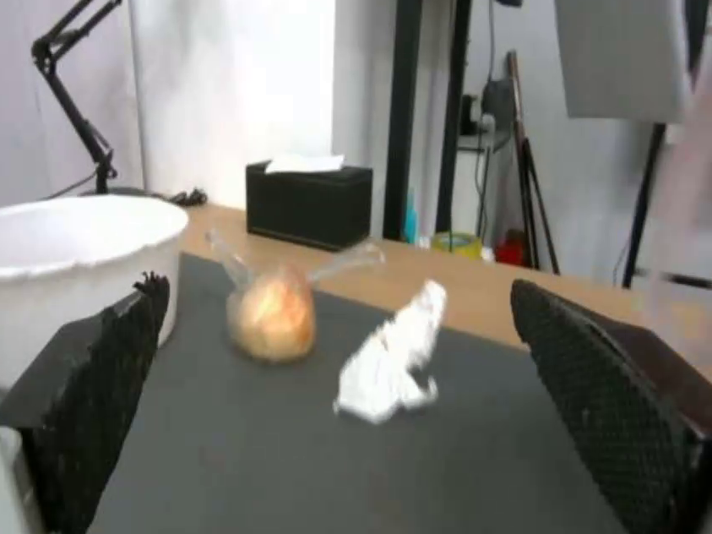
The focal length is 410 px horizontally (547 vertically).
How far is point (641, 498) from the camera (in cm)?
7.6
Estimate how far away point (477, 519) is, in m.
0.27
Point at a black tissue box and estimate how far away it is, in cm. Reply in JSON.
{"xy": [313, 209], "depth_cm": 71.7}
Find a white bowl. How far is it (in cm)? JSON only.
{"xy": [20, 270], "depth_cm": 31.1}
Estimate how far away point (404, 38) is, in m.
0.81
